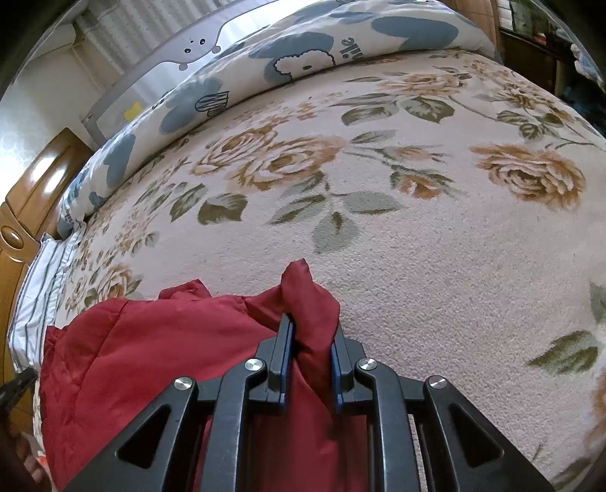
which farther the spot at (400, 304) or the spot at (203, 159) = spot at (203, 159)
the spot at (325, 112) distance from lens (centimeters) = 33
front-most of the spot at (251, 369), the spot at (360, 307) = spot at (251, 369)
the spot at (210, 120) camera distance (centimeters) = 54
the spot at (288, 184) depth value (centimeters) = 26
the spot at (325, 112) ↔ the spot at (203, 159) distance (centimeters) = 25
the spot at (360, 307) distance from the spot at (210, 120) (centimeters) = 66
